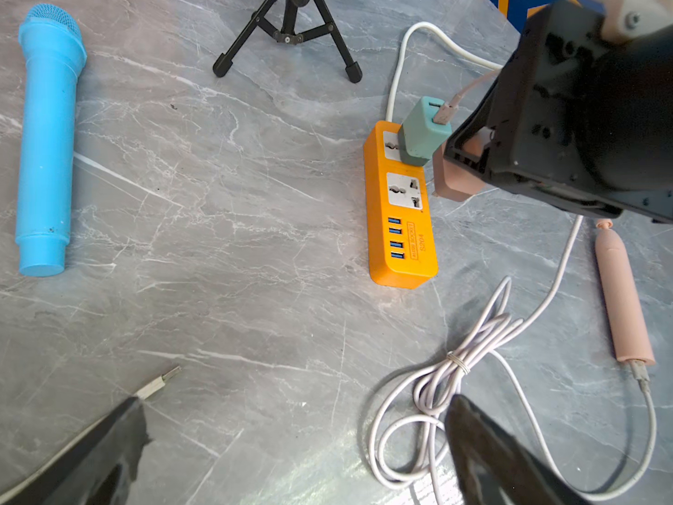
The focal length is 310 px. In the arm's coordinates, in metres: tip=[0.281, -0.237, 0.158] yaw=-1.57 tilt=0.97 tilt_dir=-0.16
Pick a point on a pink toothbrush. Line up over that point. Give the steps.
Pink toothbrush: at (622, 296)
Spot straight below the gripper: (252, 410)
Gap right in the picture: about 0.362 m
Gap up in the picture: about 0.093 m
Picture right, in the arm's axes = (cos(yaw), sin(yaw)) = (cos(-1.57), sin(-1.57)) = (0.001, -1.000)
Picture up, in the arm's axes = (-sin(yaw), cos(yaw)) = (1.000, 0.001)
Move = gap right * picture right + gap up * picture up = 0.362 * (0.001, -1.000) + 0.093 * (1.000, 0.001) = (0.093, -0.362) m
Target = tip + move = (0.281, -0.237) + (0.093, -0.362) = (0.374, -0.599) m
Distance to move = sqrt(0.093^2 + (-0.362)^2) = 0.374 m
Lined up before the move (within 0.02 m)? 0.374 >= 0.02, so no
